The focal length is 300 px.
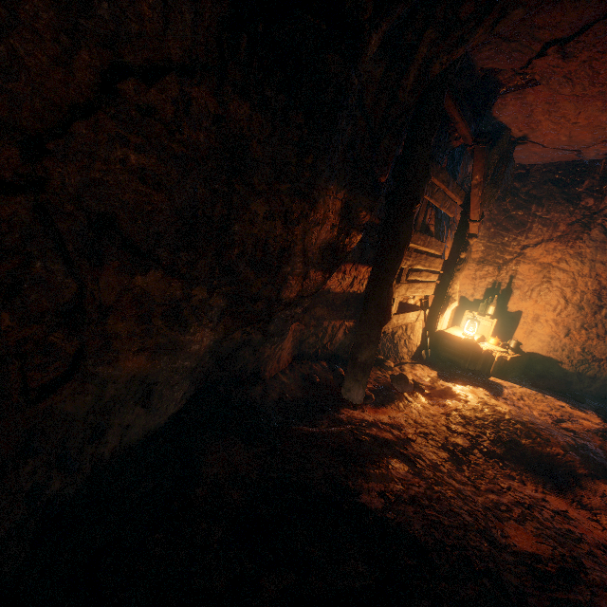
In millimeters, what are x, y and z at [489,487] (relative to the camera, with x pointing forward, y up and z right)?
(3059, -1849, 1878)

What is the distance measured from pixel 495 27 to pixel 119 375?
461 cm

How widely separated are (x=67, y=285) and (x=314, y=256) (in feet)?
7.82

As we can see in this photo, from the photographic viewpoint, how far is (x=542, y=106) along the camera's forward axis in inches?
182

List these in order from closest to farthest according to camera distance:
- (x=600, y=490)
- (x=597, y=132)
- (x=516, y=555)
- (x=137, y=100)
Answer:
(x=137, y=100)
(x=516, y=555)
(x=600, y=490)
(x=597, y=132)

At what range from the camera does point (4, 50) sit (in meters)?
1.38

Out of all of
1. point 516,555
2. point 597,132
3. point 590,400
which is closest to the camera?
point 516,555

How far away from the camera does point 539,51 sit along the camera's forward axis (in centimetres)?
350

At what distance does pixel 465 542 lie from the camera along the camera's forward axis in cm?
225

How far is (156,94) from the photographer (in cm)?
190

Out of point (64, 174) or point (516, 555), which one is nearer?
point (64, 174)

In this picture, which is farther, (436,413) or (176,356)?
(436,413)

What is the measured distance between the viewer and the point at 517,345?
6.09 meters

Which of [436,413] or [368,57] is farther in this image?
[436,413]

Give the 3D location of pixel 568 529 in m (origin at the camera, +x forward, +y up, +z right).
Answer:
(2.71, -2.02, 2.37)

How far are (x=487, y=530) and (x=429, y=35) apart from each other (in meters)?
4.45

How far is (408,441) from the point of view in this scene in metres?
3.49

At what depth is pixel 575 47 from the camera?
3.29 meters

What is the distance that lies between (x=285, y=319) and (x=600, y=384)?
6809mm

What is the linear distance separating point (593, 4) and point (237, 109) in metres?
3.49

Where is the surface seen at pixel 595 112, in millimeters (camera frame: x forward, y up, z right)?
(4371, 2752, 4200)

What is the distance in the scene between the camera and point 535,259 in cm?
688

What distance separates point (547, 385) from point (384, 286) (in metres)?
4.66
